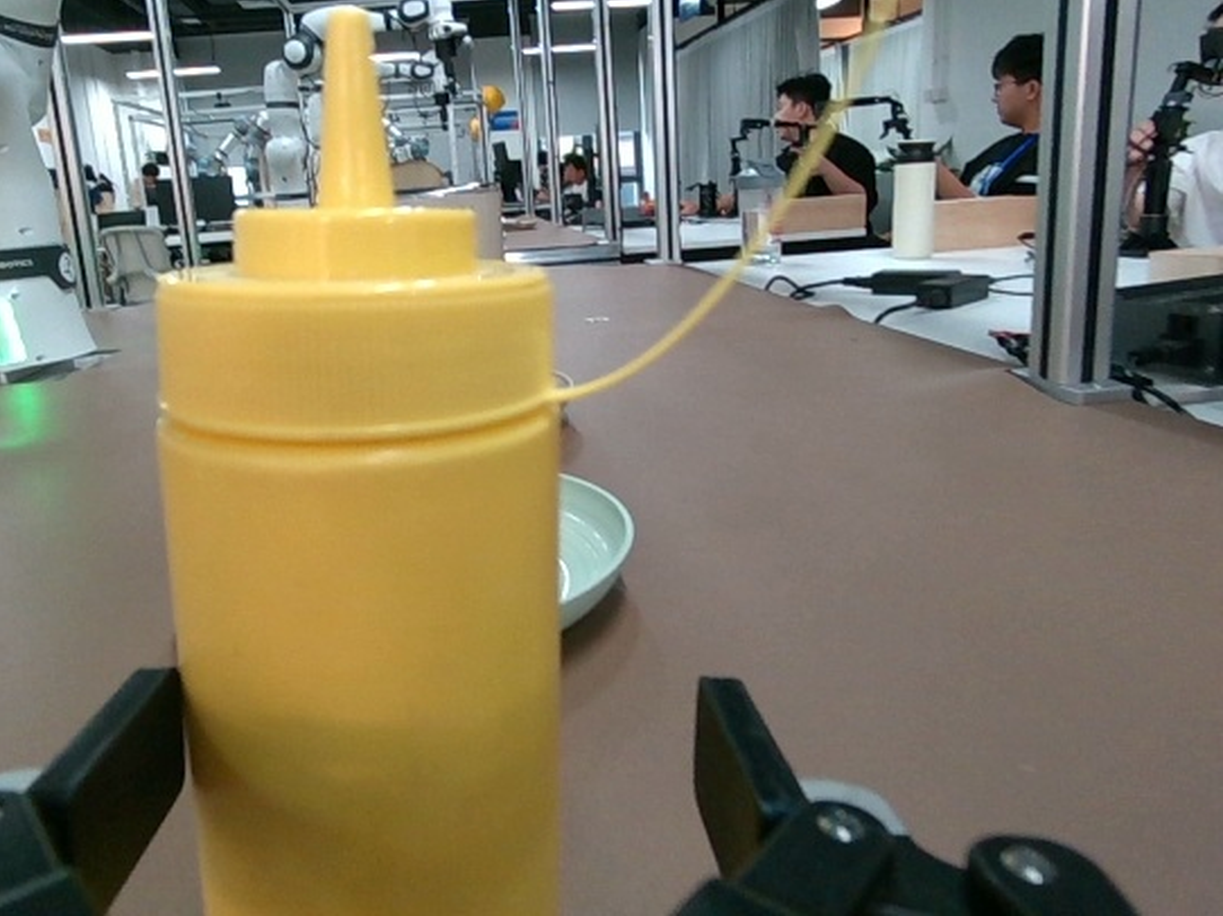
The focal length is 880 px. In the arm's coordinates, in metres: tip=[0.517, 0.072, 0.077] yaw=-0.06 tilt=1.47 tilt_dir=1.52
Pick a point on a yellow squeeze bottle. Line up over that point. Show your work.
Yellow squeeze bottle: at (362, 432)
Spot straight below the gripper: below the picture
Error right in the picture ≈ -0.004 m
Error up in the picture ≈ -0.037 m (as if seen from straight overhead; perspective puts the point's pixel above the landing spot)
Picture right, in the arm's axes = (cos(yaw), sin(yaw)) = (cos(-0.06), sin(-0.06)) = (0.998, -0.060)
Picture up, in the arm's axes = (-sin(yaw), cos(yaw)) = (0.060, 0.998)
Move = error right × picture right + error up × picture up = -0.004 × (0.998, -0.060) + (-0.037) × (0.060, 0.998) = (-0.006, -0.037) m
New position = tip + move = (0.517, 0.072) + (-0.006, -0.037) = (0.511, 0.035) m
Length of the move = √((-0.006)² + (-0.037)²) = 0.037 m
Already lined up (within 0.02 m)? 0.037 ≥ 0.02, so no
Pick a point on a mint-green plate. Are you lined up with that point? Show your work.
Mint-green plate: at (599, 531)
Spot straight below the gripper: below the picture
Error right in the picture ≈ 0.051 m
Error up in the picture ≈ 0.234 m
Picture right, in the arm's axes = (cos(yaw), sin(yaw)) = (cos(-0.06), sin(-0.06)) = (0.998, -0.060)
Picture up, in the arm's axes = (-sin(yaw), cos(yaw)) = (0.060, 0.998)
Move = error right × picture right + error up × picture up = 0.051 × (0.998, -0.060) + 0.234 × (0.060, 0.998) = (0.065, 0.230) m
New position = tip + move = (0.517, 0.072) + (0.065, 0.230) = (0.582, 0.302) m
Length of the move = √(0.065² + 0.230²) = 0.239 m
Lined up (within 0.02 m)? 0.239 ≥ 0.02, so no
